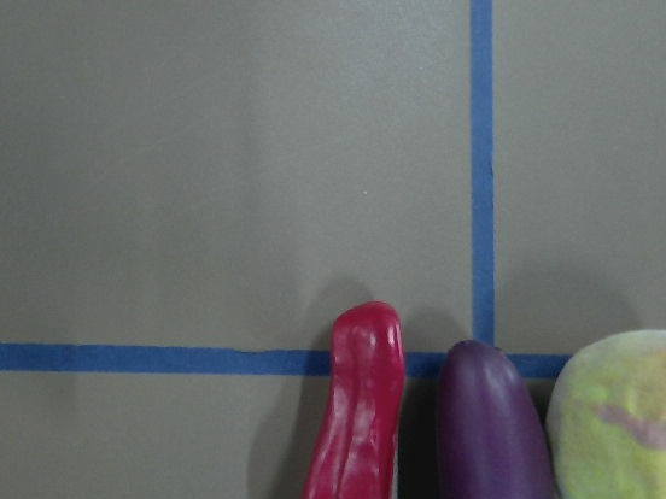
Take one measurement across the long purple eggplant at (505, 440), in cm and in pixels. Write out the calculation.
Real size ≈ 3.7 cm
Endpoints: (437, 444), (544, 438)
Apparent size = √((544 − 437)² + (444 − 438)²) = 107 px
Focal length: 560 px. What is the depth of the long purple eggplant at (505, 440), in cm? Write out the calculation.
Distance = focal length × real size / apparent size = 560 × 3.7 / 107 = 19.4 cm
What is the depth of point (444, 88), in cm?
23.5
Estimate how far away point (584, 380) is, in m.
0.198
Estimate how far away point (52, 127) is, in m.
0.211
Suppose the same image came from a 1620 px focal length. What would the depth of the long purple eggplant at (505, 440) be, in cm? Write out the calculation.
Distance = focal length × real size / apparent size = 1620 × 3.7 / 107 = 56.0 cm
